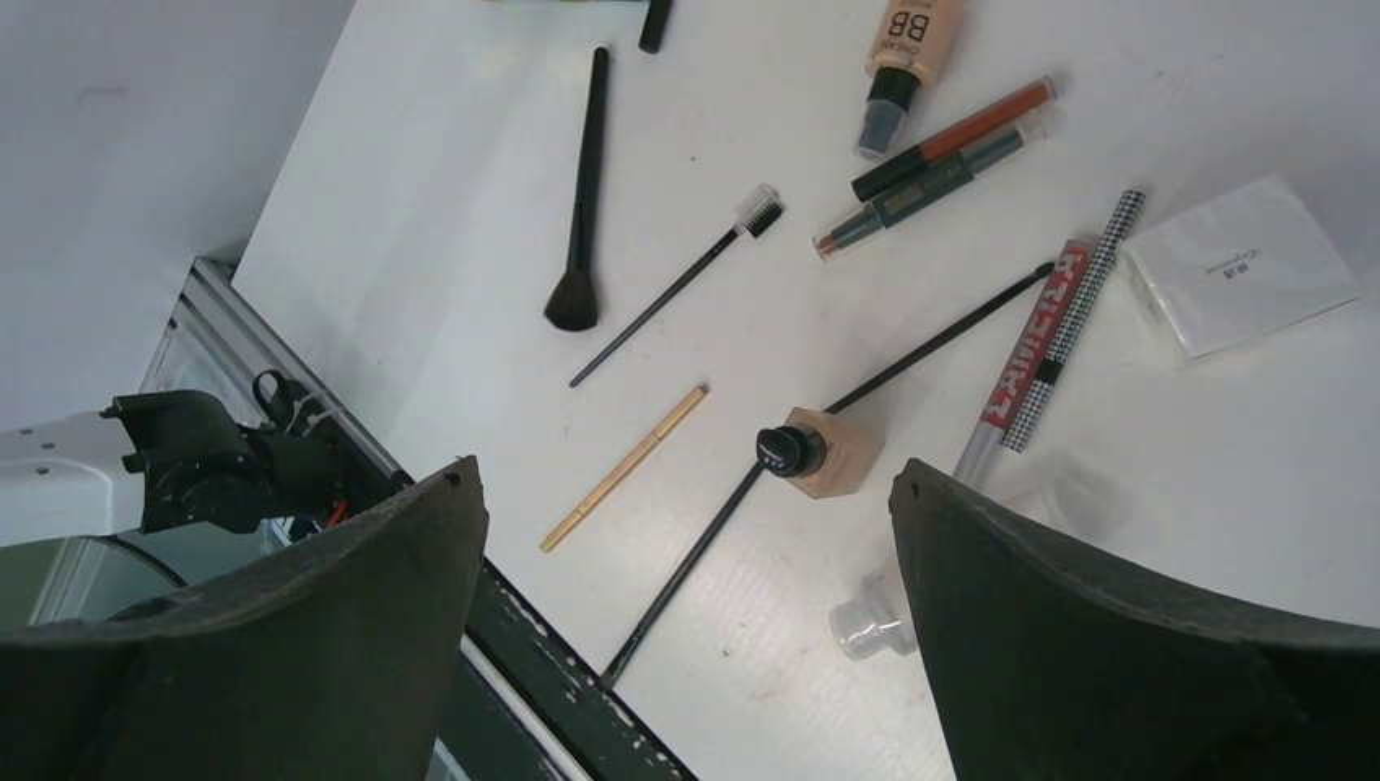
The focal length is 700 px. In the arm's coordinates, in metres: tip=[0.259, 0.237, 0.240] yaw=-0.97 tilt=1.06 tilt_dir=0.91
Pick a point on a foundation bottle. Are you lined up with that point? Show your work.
Foundation bottle: at (817, 451)
Where the gripper would land if it went straight down: (914, 460)
Gap right in the picture ≈ -0.024 m
Gap up in the picture ≈ 0.004 m
Picture right, in the arm's axes = (cos(yaw), sin(yaw)) = (cos(-0.97), sin(-0.97)) = (0.565, -0.825)
Picture up, in the arm's axes = (-sin(yaw), cos(yaw)) = (0.825, 0.565)
Move = gap right * picture right + gap up * picture up = -0.024 * (0.565, -0.825) + 0.004 * (0.825, 0.565) = (-0.010, 0.022) m
Goal = tip + move = (0.259, 0.237) + (-0.010, 0.022) = (0.249, 0.259) m
Distance to move = sqrt((-0.010)^2 + 0.022^2) = 0.024 m
Lined up (within 0.02 m)? 0.024 >= 0.02, so no
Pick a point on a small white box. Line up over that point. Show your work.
Small white box: at (1244, 272)
Where the gripper would land if it went straight down: (914, 460)
Gap right in the picture ≈ 0.130 m
Gap up in the picture ≈ 0.070 m
Picture right, in the arm's axes = (cos(yaw), sin(yaw)) = (cos(-0.97), sin(-0.97)) = (0.565, -0.825)
Picture up, in the arm's axes = (-sin(yaw), cos(yaw)) = (0.825, 0.565)
Move = gap right * picture right + gap up * picture up = 0.130 * (0.565, -0.825) + 0.070 * (0.825, 0.565) = (0.131, -0.068) m
Goal = tip + move = (0.259, 0.237) + (0.131, -0.068) = (0.390, 0.169) m
Distance to move = sqrt(0.131^2 + (-0.068)^2) = 0.148 m
Lined up before moving (within 0.02 m)? 0.148 >= 0.02, so no
